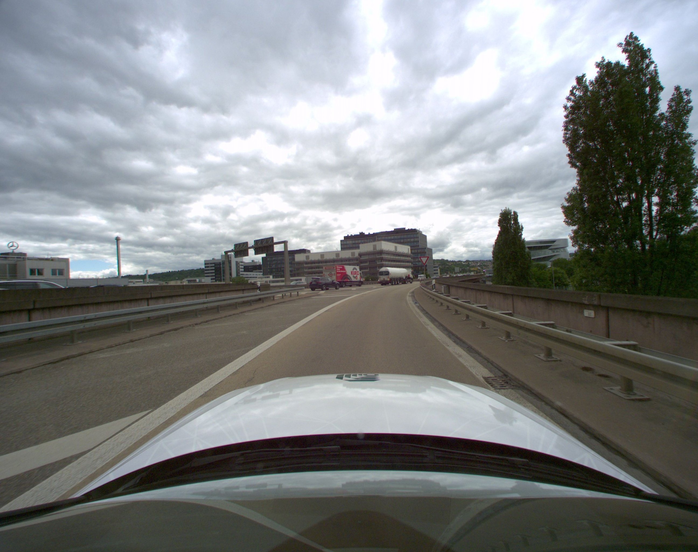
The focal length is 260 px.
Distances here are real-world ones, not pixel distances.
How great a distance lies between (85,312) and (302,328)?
18.9ft

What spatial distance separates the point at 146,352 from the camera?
5434 millimetres

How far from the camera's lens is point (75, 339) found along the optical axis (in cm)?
646

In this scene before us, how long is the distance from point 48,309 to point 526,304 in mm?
11833

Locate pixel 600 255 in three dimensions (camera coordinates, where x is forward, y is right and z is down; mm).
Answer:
(14862, 14039, -1055)

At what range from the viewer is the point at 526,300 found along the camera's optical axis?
6735 millimetres

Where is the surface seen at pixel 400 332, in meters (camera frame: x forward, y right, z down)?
(7.18, 1.29, 1.58)

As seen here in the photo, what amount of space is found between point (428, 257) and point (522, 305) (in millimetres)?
14727

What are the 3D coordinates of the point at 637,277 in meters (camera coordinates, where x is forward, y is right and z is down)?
(15.54, 16.89, 0.20)

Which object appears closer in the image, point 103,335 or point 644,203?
point 103,335

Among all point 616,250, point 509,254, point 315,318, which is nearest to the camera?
point 315,318

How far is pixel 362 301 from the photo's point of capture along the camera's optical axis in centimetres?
1603

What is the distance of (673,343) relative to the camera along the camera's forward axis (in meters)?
3.46

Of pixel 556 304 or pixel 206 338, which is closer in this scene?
pixel 556 304

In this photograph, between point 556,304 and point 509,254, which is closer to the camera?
point 556,304

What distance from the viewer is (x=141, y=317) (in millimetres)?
7297

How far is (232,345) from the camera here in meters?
6.05

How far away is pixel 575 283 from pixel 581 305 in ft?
51.0

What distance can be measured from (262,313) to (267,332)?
415 cm

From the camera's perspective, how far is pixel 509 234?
5159cm

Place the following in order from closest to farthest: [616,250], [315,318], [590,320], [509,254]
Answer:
[590,320]
[315,318]
[616,250]
[509,254]

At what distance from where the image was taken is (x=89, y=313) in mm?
7151

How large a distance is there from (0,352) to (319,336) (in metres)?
6.47
